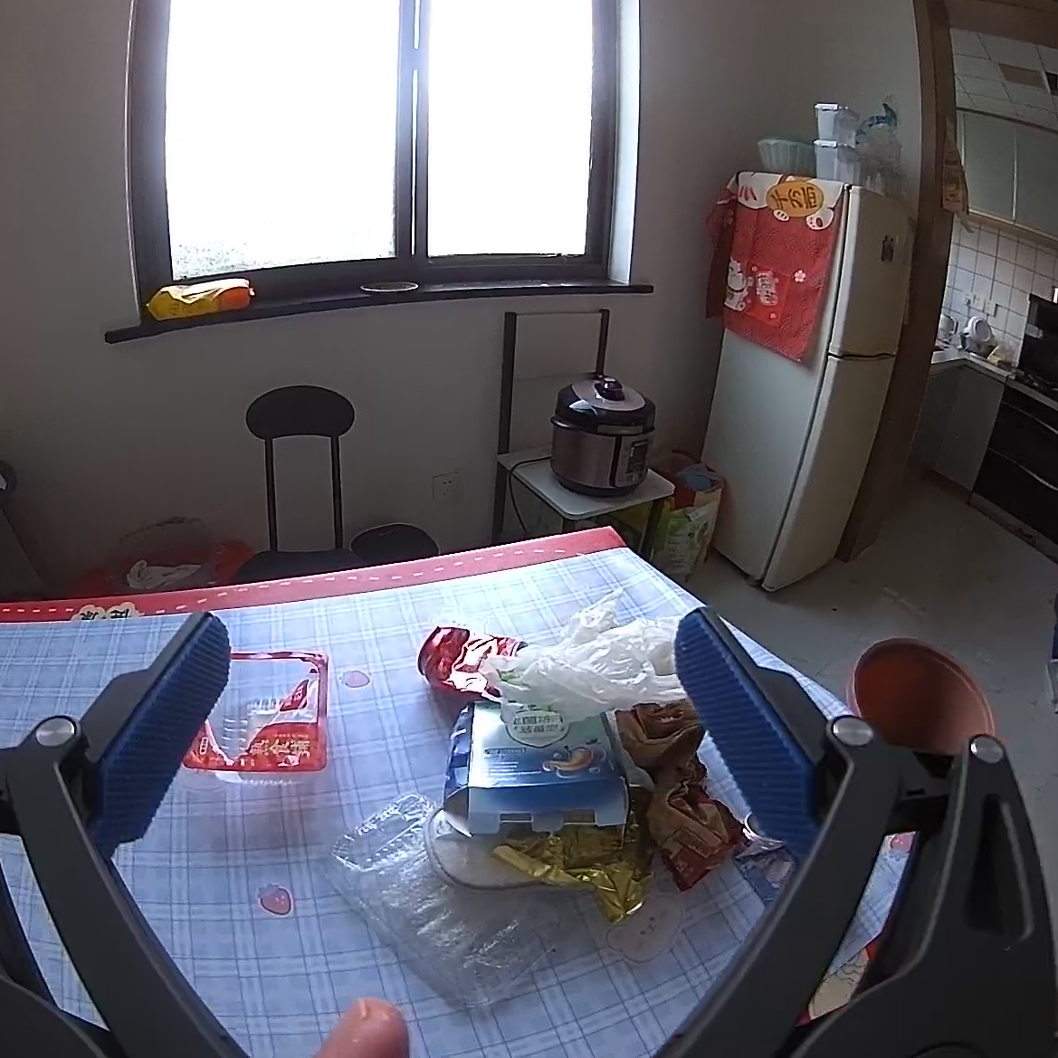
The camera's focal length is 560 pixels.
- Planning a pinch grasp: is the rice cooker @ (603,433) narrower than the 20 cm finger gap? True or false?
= False.
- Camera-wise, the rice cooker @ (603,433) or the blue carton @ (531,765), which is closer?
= blue carton
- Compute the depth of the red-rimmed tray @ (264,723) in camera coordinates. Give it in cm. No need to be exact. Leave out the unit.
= 43
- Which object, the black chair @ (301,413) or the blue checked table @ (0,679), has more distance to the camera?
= black chair
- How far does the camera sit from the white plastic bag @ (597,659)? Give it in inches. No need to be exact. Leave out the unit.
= 15
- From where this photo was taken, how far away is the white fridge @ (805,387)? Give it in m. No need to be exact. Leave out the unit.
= 1.44
